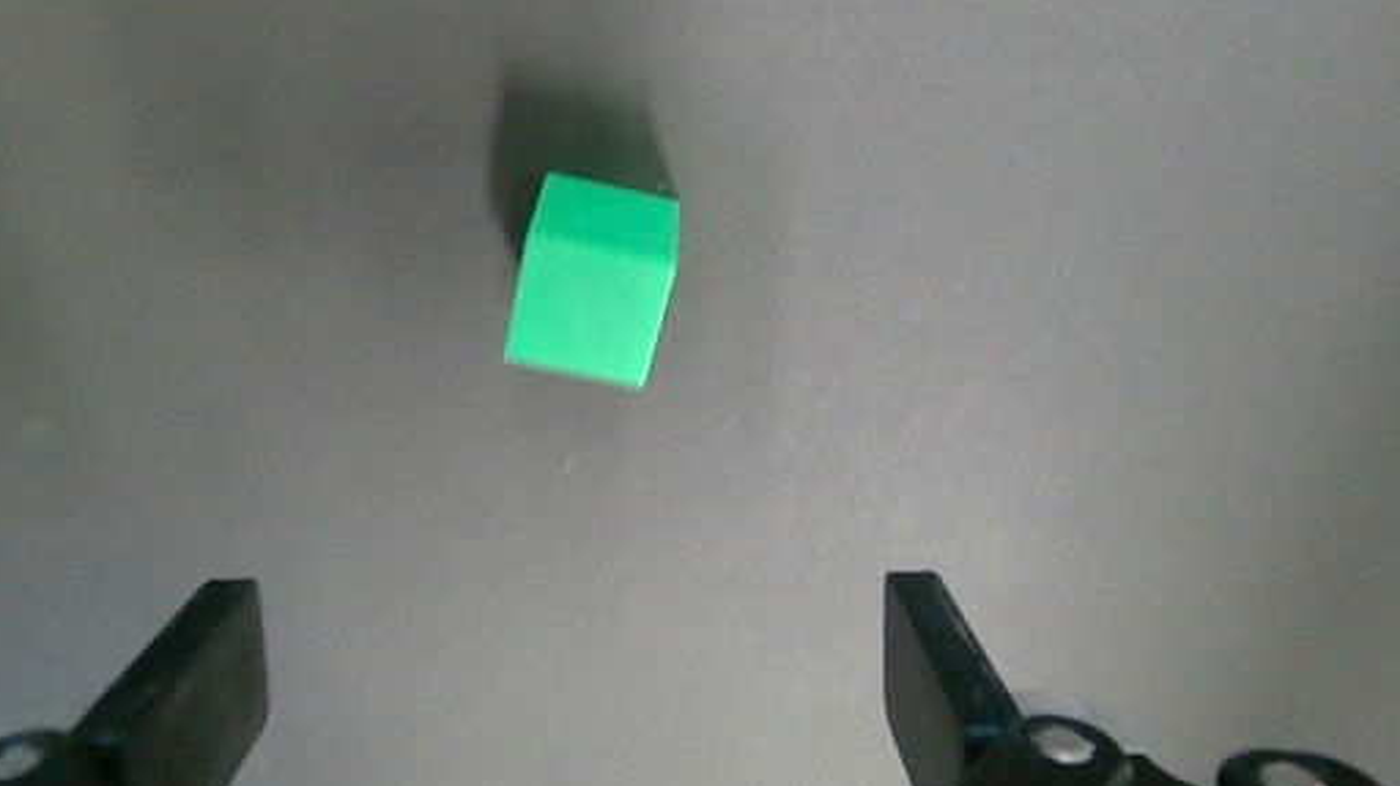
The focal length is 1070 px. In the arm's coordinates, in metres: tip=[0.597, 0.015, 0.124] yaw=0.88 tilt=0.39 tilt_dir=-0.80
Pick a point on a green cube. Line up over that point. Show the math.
Green cube: at (601, 245)
Where the gripper would land: (615, 328)
Error right in the image ≈ -0.003 m
Error up in the image ≈ 0.019 m
Image right, in the arm's axes = (cos(yaw), sin(yaw)) = (cos(0.88), sin(0.88)) = (0.637, 0.771)
Image up, in the arm's axes = (-sin(yaw), cos(yaw)) = (-0.771, 0.637)
Move = error right * image right + error up * image up = -0.003 * (0.637, 0.771) + 0.019 * (-0.771, 0.637) = (-0.017, 0.010) m
New position = tip + move = (0.597, 0.015) + (-0.017, 0.010) = (0.580, 0.025) m
Distance to move = sqrt((-0.017)^2 + 0.010^2) = 0.01972 m
Lined up before the move (within 0.02 m)? 0.01972 < 0.02, so yes
